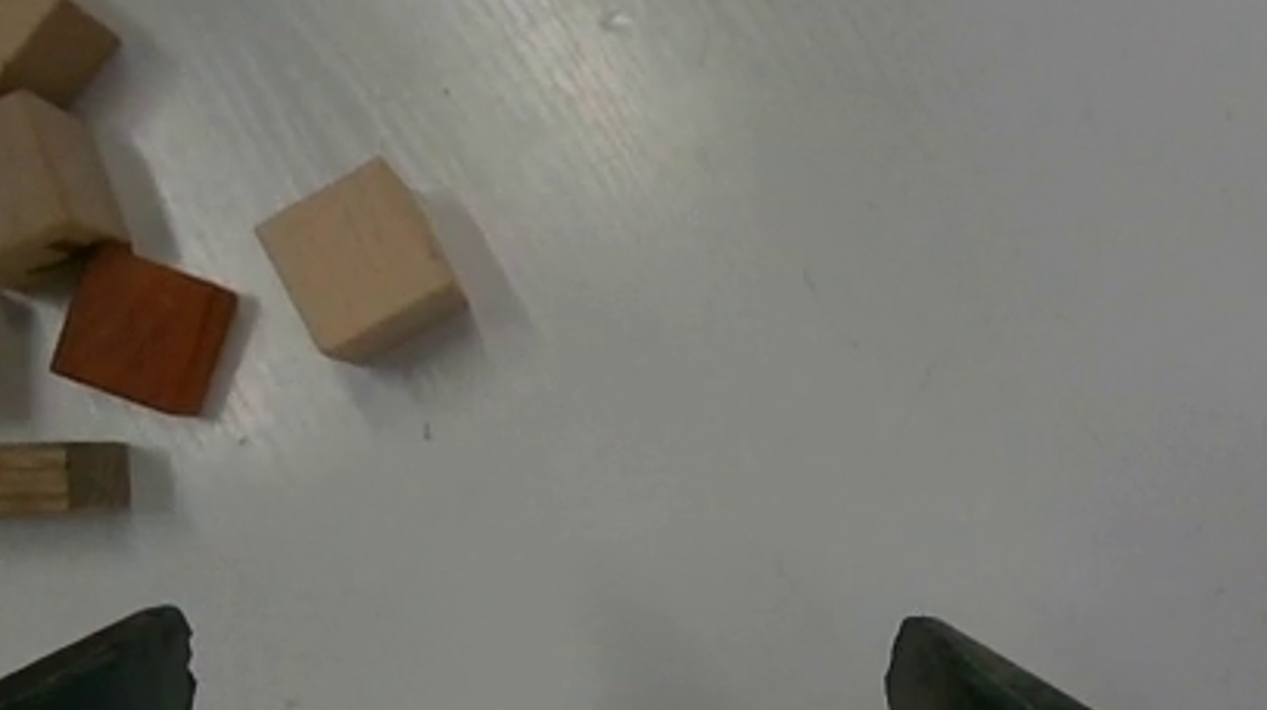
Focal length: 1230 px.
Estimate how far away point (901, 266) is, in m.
0.27
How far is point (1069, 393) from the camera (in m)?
0.27
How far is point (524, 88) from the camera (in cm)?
26.7
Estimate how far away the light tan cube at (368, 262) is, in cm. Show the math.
Actual span ≈ 3.0 cm
Edge pixels: (296, 301), (428, 230)
Span in pixels = sqrt((428 - 296)^2 + (301 - 230)^2) = 150 px
Depth = focal length * actual span / span in pixels = 1230 * 3.0 / 150 = 24.6 cm
